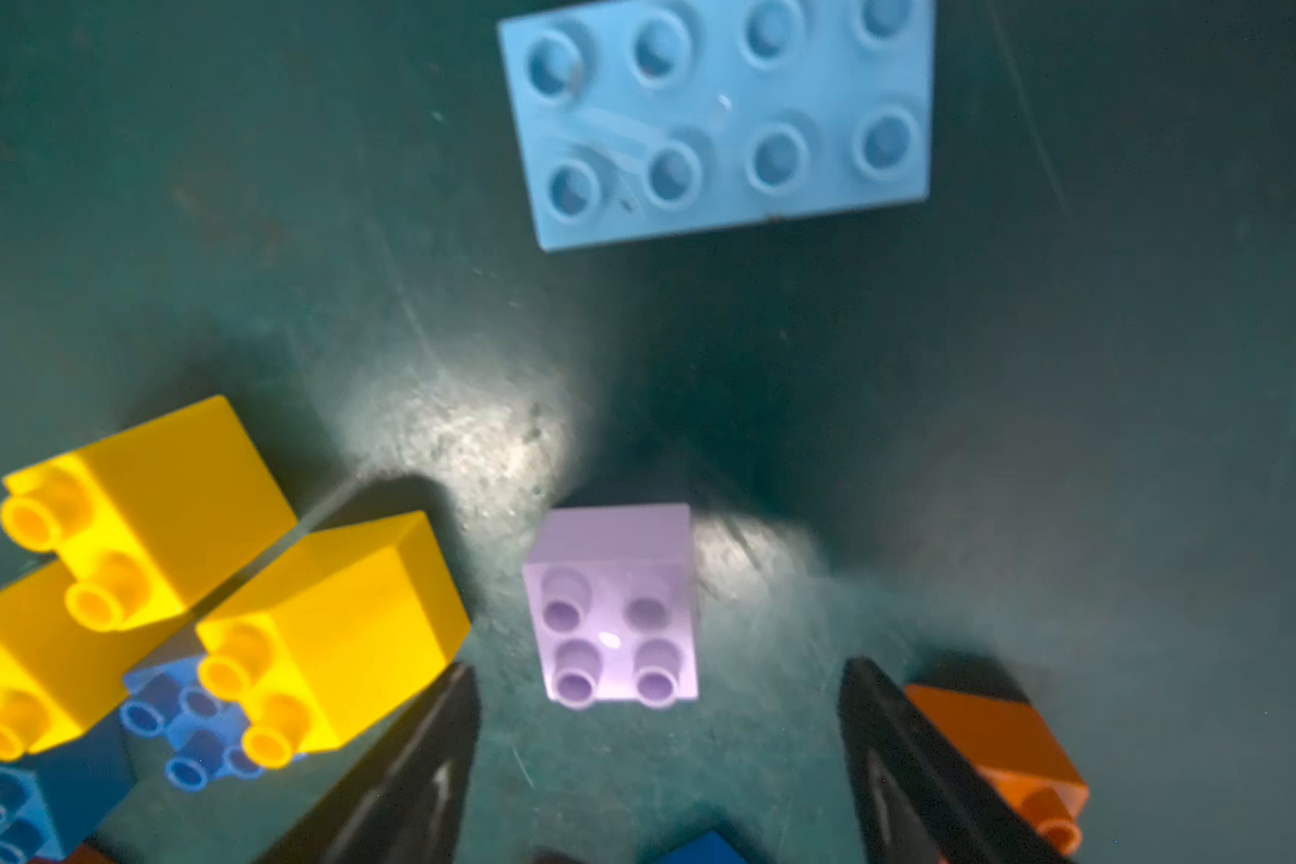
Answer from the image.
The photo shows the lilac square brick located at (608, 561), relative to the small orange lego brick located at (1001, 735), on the left.
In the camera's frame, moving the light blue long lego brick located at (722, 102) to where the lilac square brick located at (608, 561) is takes 1.8 cm left, 6.9 cm down and 1.0 cm forward.
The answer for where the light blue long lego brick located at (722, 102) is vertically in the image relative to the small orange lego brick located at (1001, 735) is up.
